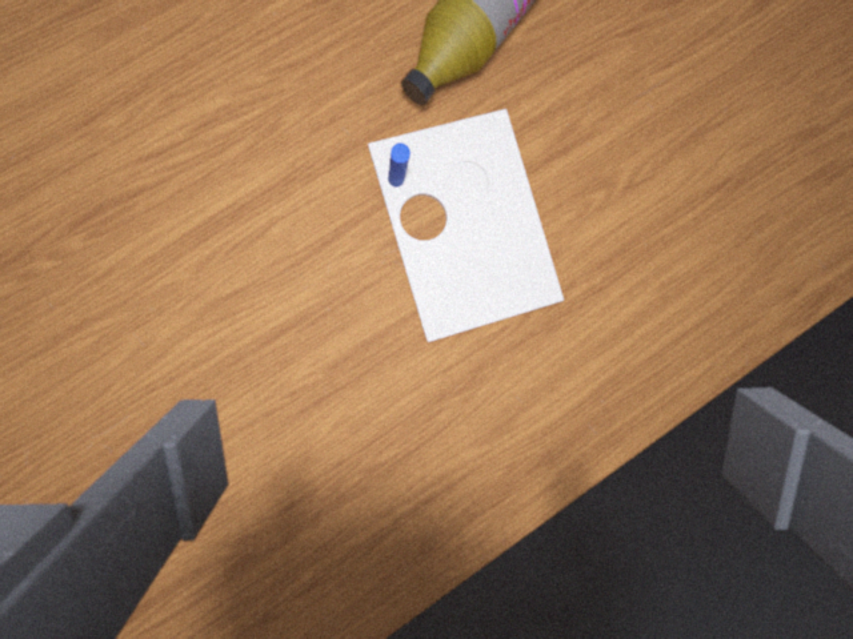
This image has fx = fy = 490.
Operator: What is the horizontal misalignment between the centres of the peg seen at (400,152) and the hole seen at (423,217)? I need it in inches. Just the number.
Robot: 1.8
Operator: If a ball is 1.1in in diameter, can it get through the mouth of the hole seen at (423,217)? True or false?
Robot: True
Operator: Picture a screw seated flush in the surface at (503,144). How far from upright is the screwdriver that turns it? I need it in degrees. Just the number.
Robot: 0
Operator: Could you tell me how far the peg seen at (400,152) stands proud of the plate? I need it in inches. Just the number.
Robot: 2.7
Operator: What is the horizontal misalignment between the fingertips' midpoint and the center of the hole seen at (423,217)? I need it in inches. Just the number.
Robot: 5.5
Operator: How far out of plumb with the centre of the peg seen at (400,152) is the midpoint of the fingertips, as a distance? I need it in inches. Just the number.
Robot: 6.8
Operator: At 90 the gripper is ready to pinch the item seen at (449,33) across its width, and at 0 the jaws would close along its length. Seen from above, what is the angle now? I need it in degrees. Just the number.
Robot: 52
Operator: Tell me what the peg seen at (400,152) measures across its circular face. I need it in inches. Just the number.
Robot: 0.7
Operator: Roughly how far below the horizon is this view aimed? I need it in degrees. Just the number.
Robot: 83
